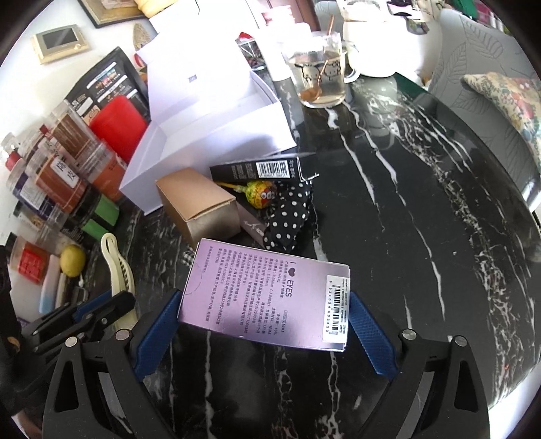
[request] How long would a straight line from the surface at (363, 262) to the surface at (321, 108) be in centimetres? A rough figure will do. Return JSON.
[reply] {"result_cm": 23}
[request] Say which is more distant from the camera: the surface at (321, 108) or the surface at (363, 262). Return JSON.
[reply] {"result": "surface at (321, 108)"}
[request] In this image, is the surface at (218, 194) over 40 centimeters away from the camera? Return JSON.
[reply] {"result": false}
